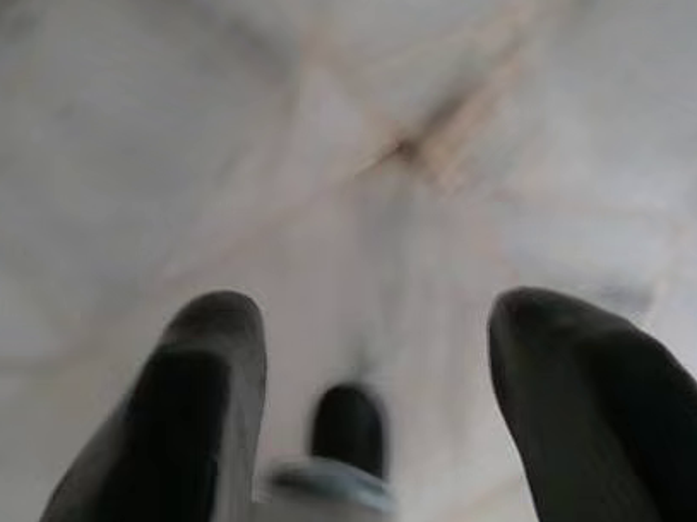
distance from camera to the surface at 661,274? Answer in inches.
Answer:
about 25.3 inches
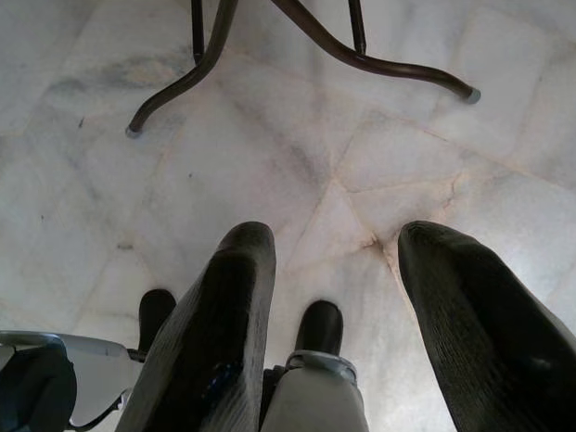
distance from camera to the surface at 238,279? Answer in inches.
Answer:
about 2.6 inches
